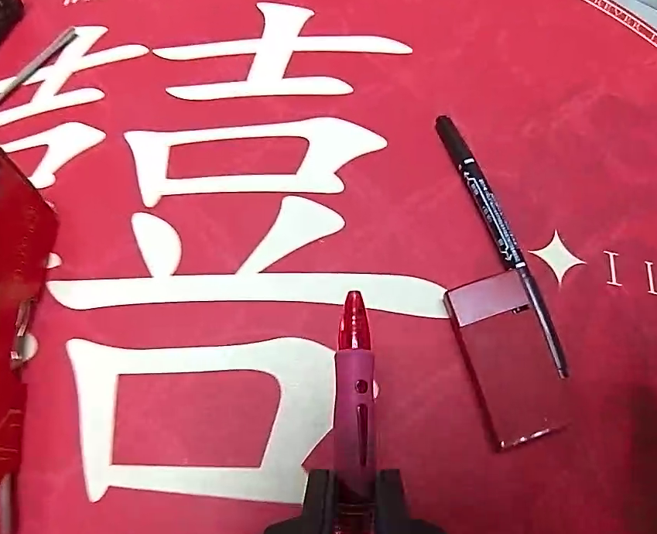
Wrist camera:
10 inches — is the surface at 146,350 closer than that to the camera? yes
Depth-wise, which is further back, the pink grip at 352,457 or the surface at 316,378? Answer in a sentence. Of the pink grip at 352,457 and the surface at 316,378, the one farther from the camera is the surface at 316,378.
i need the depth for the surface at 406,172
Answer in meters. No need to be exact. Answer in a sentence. In this image, the depth of the surface at 406,172 is roughly 0.23 meters.
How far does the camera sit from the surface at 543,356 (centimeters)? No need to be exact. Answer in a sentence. The surface at 543,356 is at a depth of 17 centimeters.
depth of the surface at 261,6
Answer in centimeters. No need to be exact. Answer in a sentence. The distance from the camera to the surface at 261,6 is 28 centimeters.
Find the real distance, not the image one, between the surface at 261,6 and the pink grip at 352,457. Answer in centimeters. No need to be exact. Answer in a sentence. The surface at 261,6 and the pink grip at 352,457 sit about 29 centimeters from each other.
